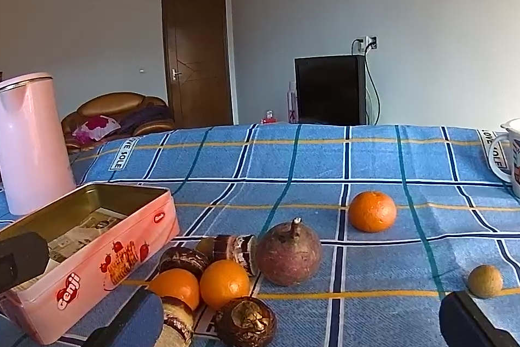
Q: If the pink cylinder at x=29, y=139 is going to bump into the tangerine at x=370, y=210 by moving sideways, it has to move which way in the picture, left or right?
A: right
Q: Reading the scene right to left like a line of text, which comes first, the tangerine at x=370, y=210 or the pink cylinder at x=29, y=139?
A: the tangerine
